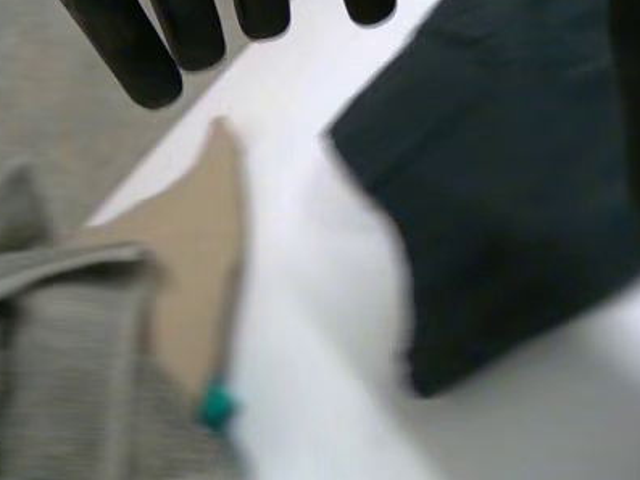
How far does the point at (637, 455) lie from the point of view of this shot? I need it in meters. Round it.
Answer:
0.23
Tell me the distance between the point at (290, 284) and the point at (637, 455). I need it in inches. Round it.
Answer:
8
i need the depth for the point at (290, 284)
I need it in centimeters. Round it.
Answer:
38
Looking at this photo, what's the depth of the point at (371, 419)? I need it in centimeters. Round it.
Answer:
30
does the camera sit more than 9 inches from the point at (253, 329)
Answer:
yep
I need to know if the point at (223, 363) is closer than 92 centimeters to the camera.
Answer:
yep
